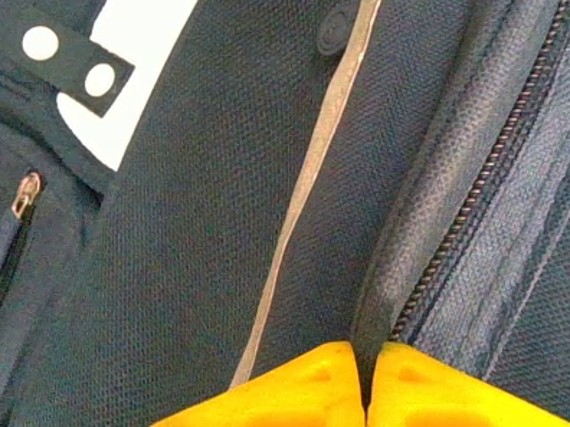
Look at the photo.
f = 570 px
Depth to the zip at pixel [504, 131], please. In millimeters, please.
99 mm

Which one's further back, the point at [421, 120] or the point at [13, 3]?
The point at [13, 3]

Tell me the distance between the zip at pixel [504, 131] and the point at [484, 225]. In millimeters, please.
17 mm

How far does the point at [13, 3] sit from the point at [33, 26] (millimeters)?
23 mm

Distance from camera to the point at [454, 26] minus distance to the point at [433, 363]: what is it (millimeters)?
27 mm

Distance between the point at [433, 363] and the point at [454, 26] please
In millimeters, please.
66 mm

Does the point at [484, 225] appear closer to the camera than the point at [19, 302] in this picture? Yes or no?
Yes

